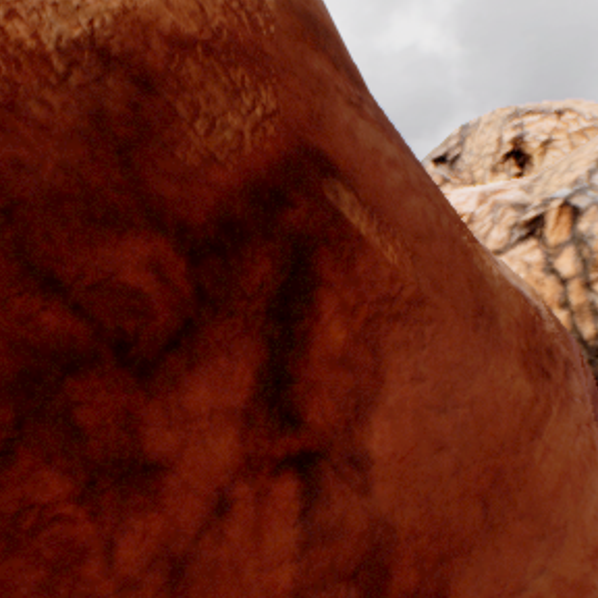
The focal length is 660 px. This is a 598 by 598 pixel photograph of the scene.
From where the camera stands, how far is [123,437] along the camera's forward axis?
2.94m

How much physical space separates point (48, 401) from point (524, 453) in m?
3.02

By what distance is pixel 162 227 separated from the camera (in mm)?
3115

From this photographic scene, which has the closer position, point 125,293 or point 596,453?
point 125,293

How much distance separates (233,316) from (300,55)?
164cm

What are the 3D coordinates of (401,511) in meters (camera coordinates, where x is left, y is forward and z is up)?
(-0.59, 3.72, -1.24)

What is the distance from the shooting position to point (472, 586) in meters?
4.00

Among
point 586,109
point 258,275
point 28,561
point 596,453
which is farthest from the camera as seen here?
point 586,109

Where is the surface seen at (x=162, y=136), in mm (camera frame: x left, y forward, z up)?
(642, 3216, 730)

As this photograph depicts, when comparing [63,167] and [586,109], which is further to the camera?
[586,109]

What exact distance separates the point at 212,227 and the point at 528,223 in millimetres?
24141

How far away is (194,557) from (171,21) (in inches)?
101

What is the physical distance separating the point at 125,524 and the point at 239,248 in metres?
1.42

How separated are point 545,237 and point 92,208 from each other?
79.3ft

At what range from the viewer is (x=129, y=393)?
2966 mm

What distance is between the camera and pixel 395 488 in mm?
3695

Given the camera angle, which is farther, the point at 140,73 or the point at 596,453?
the point at 596,453

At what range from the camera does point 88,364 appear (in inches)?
114

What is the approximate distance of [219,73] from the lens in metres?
3.41

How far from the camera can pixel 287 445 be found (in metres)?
3.35

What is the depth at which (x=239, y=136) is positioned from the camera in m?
3.38

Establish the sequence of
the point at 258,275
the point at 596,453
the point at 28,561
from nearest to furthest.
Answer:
the point at 28,561, the point at 258,275, the point at 596,453

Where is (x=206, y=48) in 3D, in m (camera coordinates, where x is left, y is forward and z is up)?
(0.46, 3.43, 1.18)
